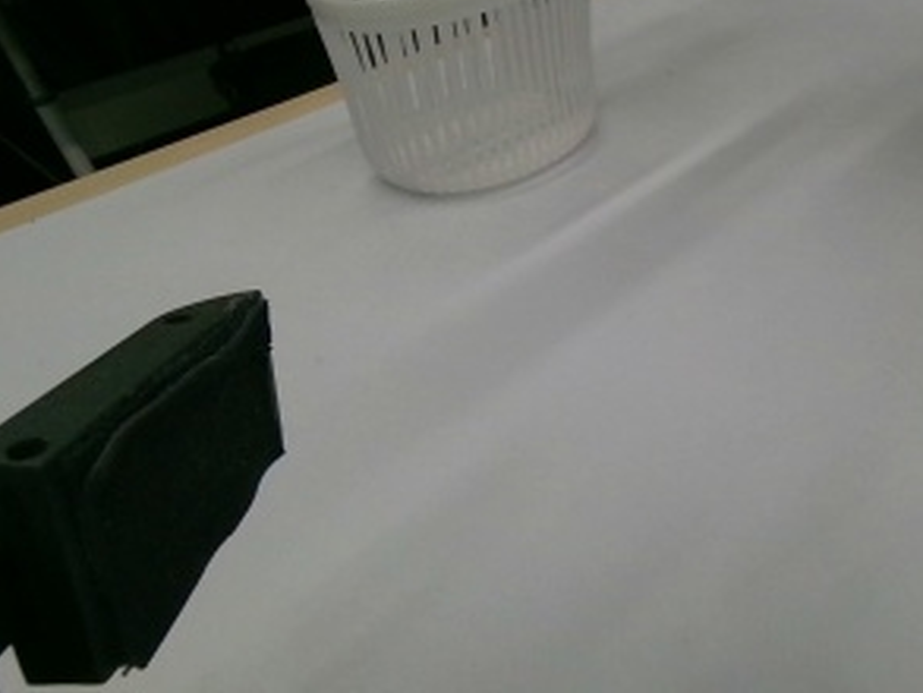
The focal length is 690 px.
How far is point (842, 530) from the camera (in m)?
0.17
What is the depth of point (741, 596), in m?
0.16
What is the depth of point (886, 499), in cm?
18.0
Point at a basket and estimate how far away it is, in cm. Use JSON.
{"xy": [455, 17], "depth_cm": 28.3}
